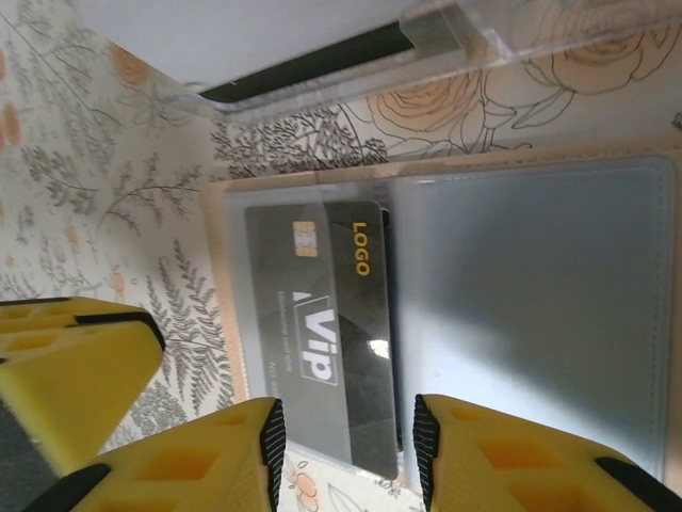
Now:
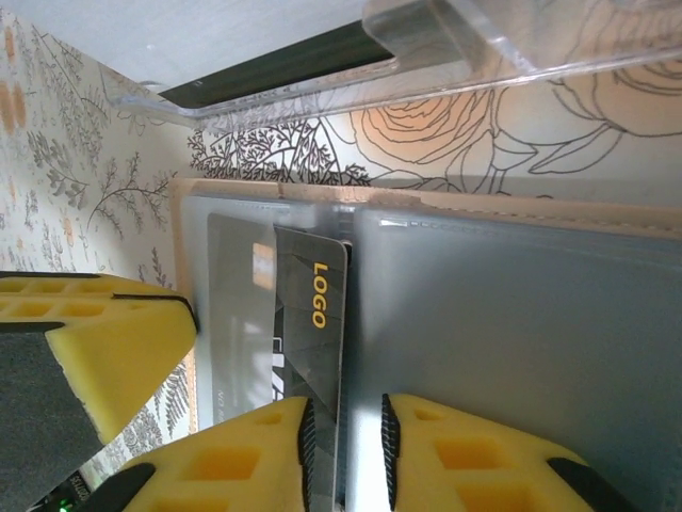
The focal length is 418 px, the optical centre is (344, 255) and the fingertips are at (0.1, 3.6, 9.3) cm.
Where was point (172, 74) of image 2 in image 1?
[220, 73]
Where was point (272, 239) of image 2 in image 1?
[312, 214]
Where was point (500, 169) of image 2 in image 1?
[490, 128]
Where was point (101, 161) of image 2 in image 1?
[114, 166]
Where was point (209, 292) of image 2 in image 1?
[251, 274]
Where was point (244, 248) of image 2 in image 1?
[285, 227]
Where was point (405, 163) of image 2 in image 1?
[416, 133]
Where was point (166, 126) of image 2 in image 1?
[188, 126]
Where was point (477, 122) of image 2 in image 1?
[471, 95]
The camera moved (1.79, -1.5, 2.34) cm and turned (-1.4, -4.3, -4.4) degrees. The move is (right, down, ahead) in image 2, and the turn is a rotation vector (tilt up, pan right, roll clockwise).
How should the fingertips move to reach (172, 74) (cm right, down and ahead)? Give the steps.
In image 1: (220, 73)
Lens distortion: small
Without the rotation = (220, 73) rotated by (1.4, 4.3, 4.4) degrees = (267, 56)
Parallax in x = 267 − 172 = 95 px
Pixels from centre = 267 − 344 = -77 px
Depth = (focal length × move right − pixels from centre × move ahead) ÷ parallax = (418 × 1.79 − (-77) × 2.34) ÷ 95 = (748.22 − (-180.18)) ÷ 95 = 928.4 ÷ 95 = 9.8 cm
Right of the camera = (x − centre x) × depth ÷ focal length = (172 − 344) × 9.8 ÷ 418 = -4.0 cm
Down from the camera = (y − centre y) × depth ÷ focal length = (74 − 255) × 9.8 ÷ 418 = -4.2 cm
Offset = (right, down, depth) − fingertips = (-4.0, -4.2, 9.8) − (0.1, 3.6, 9.3) = (-4.1, -7.8, 0.5) cm
Between the fingers? no
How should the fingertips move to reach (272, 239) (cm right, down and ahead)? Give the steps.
In image 1: (312, 214)
Lens distortion: small
Without the rotation = (312, 214) rotated by (1.4, 4.3, 4.4) degrees = (347, 203)
Parallax in x = 347 − 272 = 75 px
Pixels from centre = 347 − 344 = 3 px
Depth = (focal length × move right − pixels from centre × move ahead) ÷ parallax = (418 × 1.79 − 3 × 2.34) ÷ 75 = (748.22 − 7.02) ÷ 75 = 741.2 ÷ 75 = 9.9 cm
Right of the camera = (x − centre x) × depth ÷ focal length = (272 − 344) × 9.9 ÷ 418 = -1.7 cm
Down from the camera = (y − centre y) × depth ÷ focal length = (239 − 255) × 9.9 ÷ 418 = -0.4 cm
Offset = (right, down, depth) − fingertips = (-1.7, -0.4, 9.9) − (0.1, 3.6, 9.3) = (-1.8, -4.0, 0.6) cm
Between the fingers? no
